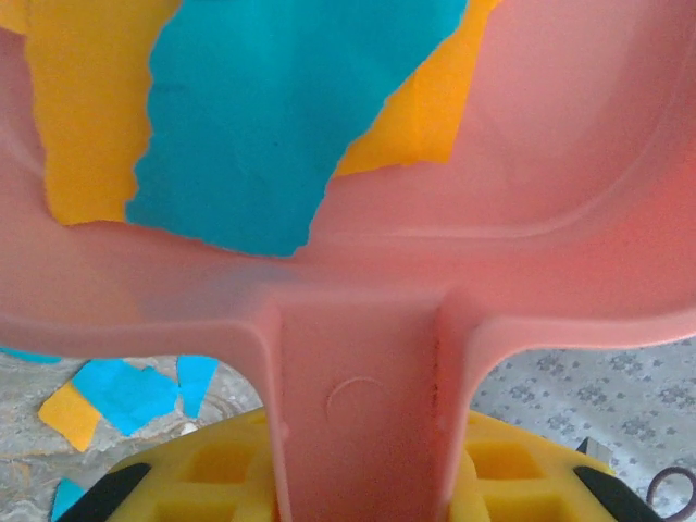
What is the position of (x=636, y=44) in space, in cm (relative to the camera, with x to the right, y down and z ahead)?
(5.0, -3.8, 7.4)

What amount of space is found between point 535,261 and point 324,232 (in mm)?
37

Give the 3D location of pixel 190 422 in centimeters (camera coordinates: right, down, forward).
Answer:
(-16.1, 16.0, 42.1)

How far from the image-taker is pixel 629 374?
29.10 inches

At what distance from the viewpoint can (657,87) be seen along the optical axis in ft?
0.246

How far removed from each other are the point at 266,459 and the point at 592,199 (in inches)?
2.88

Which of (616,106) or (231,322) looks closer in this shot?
(231,322)

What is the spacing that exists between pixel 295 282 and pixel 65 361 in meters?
0.376

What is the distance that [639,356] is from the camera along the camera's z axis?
729 millimetres

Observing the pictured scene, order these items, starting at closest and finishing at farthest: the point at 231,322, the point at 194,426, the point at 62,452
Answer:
the point at 231,322
the point at 62,452
the point at 194,426

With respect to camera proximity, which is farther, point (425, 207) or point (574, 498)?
point (425, 207)

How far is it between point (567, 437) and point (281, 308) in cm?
91.6

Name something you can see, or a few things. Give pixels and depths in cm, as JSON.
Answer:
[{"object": "dustpan", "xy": [544, 164], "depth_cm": 7.8}]

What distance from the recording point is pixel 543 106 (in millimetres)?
76

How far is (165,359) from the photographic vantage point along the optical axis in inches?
16.24

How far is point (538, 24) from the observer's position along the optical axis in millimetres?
72

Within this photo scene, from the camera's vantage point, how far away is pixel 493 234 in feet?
0.262

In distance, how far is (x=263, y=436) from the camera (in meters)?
0.070
